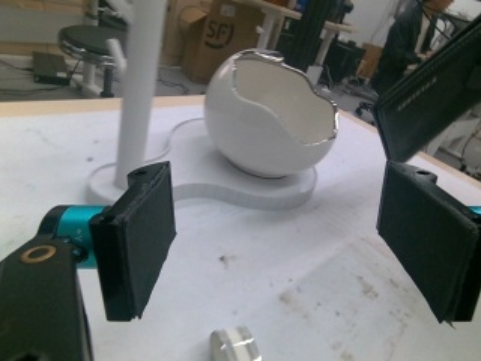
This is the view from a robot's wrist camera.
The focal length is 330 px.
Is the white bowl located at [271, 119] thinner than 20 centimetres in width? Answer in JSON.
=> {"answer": true}
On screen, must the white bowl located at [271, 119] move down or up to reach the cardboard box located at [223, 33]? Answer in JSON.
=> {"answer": "up"}
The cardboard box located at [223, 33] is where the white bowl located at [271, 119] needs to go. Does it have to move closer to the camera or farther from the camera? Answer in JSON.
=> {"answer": "farther"}
